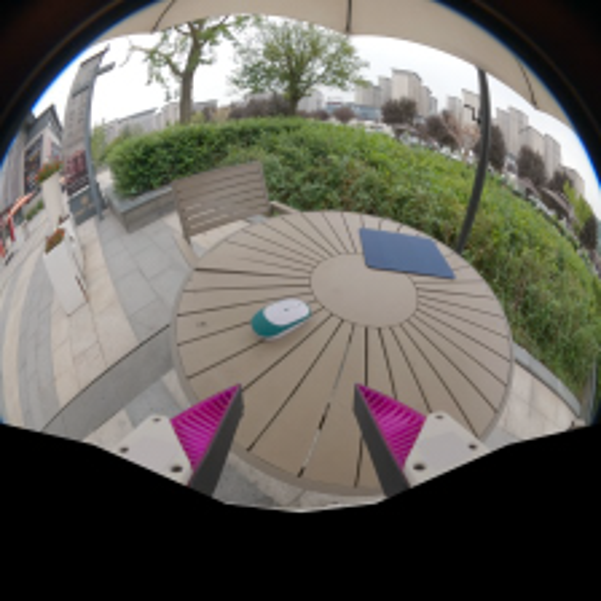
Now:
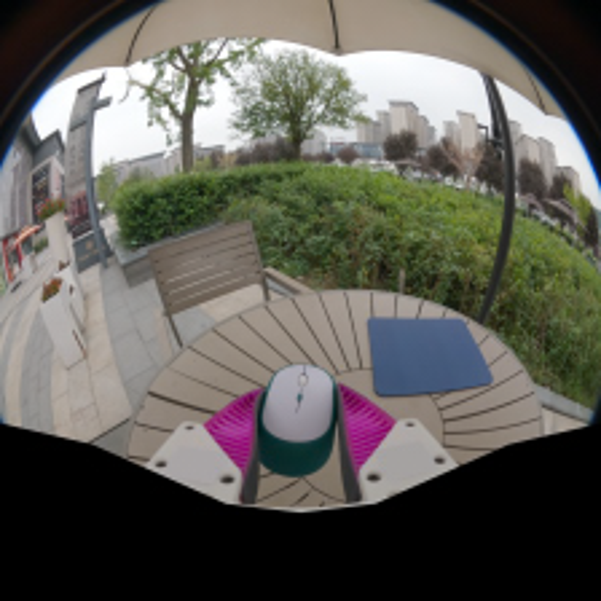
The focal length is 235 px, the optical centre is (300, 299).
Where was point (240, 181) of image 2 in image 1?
[238, 133]
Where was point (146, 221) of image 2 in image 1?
[146, 170]
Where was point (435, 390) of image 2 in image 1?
[410, 271]
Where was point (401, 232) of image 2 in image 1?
[389, 185]
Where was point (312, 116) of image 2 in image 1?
[312, 77]
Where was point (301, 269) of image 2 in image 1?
hidden
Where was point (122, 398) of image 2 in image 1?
[126, 331]
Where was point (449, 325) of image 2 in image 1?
[421, 240]
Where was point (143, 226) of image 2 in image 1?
[143, 175]
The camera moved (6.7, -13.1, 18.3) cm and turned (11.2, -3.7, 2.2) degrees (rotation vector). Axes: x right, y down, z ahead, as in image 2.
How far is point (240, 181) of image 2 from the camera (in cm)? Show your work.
Match in image 1: (238, 133)
Lens distortion: too large to triangulate
Depth ≈ 314.9 cm
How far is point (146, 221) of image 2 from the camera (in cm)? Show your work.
Match in image 1: (146, 170)
Lens distortion: too large to triangulate
Depth ≈ 241.6 cm
